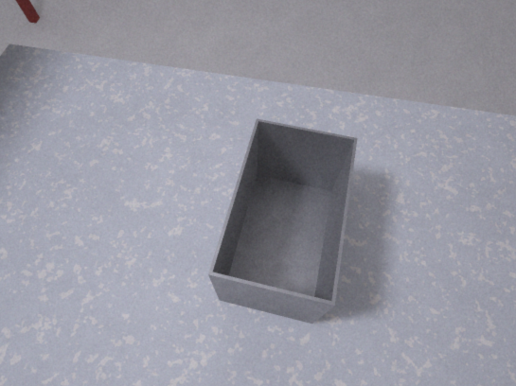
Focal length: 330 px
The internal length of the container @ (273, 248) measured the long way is 14.9 centimeters.
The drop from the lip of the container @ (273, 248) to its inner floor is 9.5 centimeters.
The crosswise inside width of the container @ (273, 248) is 9.0 centimeters.
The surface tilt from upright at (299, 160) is 0 degrees.
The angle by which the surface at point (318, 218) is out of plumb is 90 degrees.
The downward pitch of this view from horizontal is 61 degrees.
